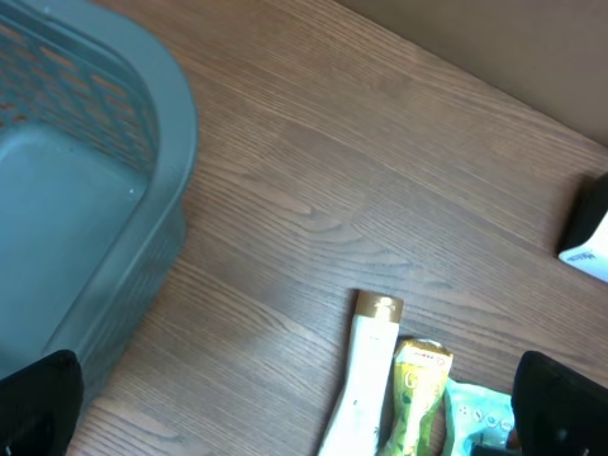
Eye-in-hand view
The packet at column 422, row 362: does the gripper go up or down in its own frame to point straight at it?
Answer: Shift down.
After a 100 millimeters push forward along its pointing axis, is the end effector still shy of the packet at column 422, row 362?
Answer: Yes
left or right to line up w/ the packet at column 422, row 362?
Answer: For the packet at column 422, row 362, it's right.
